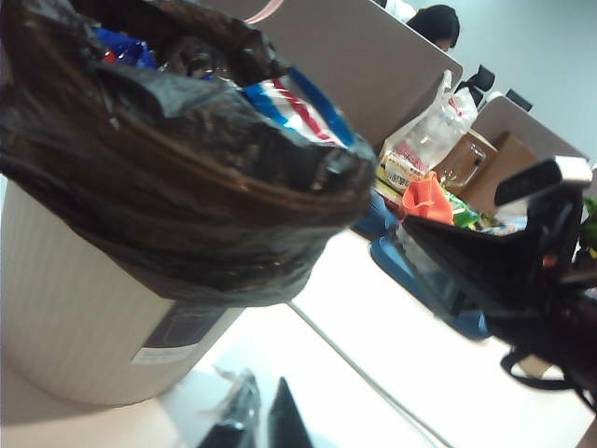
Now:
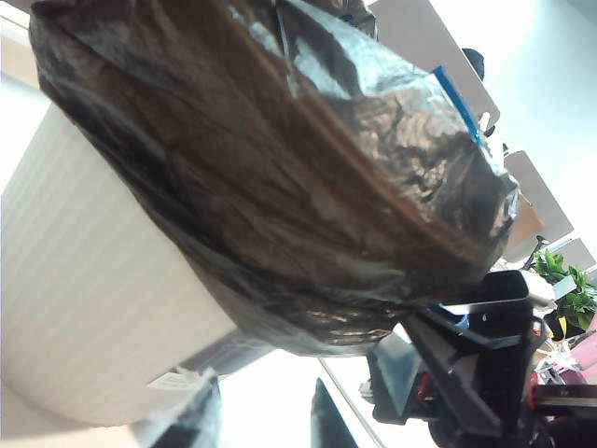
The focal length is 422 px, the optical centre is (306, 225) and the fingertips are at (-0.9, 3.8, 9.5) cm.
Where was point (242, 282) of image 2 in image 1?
[145, 262]
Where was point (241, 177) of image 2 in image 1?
[119, 189]
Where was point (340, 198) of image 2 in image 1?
[178, 187]
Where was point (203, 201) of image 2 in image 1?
[102, 211]
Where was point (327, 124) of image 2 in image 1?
[151, 141]
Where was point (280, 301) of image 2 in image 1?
[175, 269]
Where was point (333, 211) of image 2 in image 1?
[177, 197]
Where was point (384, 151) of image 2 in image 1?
[198, 149]
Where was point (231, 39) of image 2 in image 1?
[73, 104]
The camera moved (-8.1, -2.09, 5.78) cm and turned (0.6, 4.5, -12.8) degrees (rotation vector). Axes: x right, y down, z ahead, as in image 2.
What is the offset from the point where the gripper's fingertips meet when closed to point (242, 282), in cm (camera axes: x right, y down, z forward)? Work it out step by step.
Same point in image 1: (145, 262)
Lens distortion: small
Without the rotation = (145, 262) rotated by (-0.6, -4.5, 12.8) degrees = (101, 226)
Shift in x = 101 - 242 = -141 px
Pixels from centre = 101 - 306 = -205 px
Depth = (focal length * move right - pixels from centre * move ahead) / shift = (422 * (-8.1) - (-205) * 5.78) / (-141) = (-3418.2 - (-1184.9)) / (-141) = -2233.3 / (-141) = 15.8 cm
Right of the camera = (x - centre x) * depth / focal length = (242 - 306) * 15.8 / 422 = -2.4 cm
Down from the camera = (y - centre y) * depth / focal length = (282 - 225) * 15.8 / 422 = 2.1 cm
From the fingertips = (right, down, depth) - fingertips = (-2.4, 2.1, 15.8) - (-0.9, 3.8, 9.5) = (-1.5, -1.7, 6.3) cm
Would the fingertips close on that exact spot? no
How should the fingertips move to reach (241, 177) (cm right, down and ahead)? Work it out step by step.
Same point in image 1: (119, 189)
Lens distortion: small
Without the rotation = (119, 189) rotated by (-0.6, -4.5, 12.8) degrees = (91, 146)
Shift in x = 91 - 241 = -150 px
Pixels from centre = 91 - 306 = -215 px
Depth = (focal length * move right - pixels from centre * move ahead) / shift = (422 * (-8.1) - (-215) * 5.78) / (-150) = (-3418.2 - (-1242.7)) / (-150) = -2175.5 / (-150) = 14.5 cm
Right of the camera = (x - centre x) * depth / focal length = (241 - 306) * 14.5 / 422 = -2.2 cm
Down from the camera = (y - centre y) * depth / focal length = (177 - 225) * 14.5 / 422 = -1.6 cm
From the fingertips = (right, down, depth) - fingertips = (-2.2, -1.6, 14.5) - (-0.9, 3.8, 9.5) = (-1.3, -5.4, 5.0) cm
Would the fingertips close on that exact spot? no
